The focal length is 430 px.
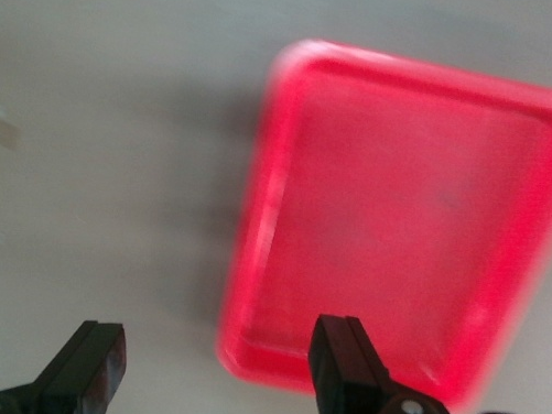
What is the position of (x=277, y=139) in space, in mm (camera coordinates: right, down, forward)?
(0, -57, 360)

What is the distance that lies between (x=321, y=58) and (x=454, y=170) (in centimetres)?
16.0

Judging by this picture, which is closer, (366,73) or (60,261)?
(366,73)

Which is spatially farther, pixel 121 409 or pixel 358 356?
pixel 121 409

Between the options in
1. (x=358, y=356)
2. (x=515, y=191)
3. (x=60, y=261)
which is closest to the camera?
(x=358, y=356)

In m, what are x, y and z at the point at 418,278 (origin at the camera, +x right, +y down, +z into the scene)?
(0.139, 0.070, 0.432)

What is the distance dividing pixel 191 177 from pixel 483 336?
32.7 cm

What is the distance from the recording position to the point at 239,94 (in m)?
0.369

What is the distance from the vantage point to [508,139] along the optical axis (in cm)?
38.4

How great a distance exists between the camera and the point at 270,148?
359mm

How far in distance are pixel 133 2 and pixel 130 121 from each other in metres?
0.101

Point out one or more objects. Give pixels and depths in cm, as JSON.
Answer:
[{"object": "red tray", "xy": [411, 224], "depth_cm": 41.1}]

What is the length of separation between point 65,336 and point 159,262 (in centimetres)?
14.8

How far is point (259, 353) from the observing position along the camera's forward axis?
45.2cm

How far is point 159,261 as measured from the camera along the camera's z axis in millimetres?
427

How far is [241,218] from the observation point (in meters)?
0.410

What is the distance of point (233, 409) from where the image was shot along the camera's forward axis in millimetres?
492

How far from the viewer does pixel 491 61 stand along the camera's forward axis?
1.183 feet
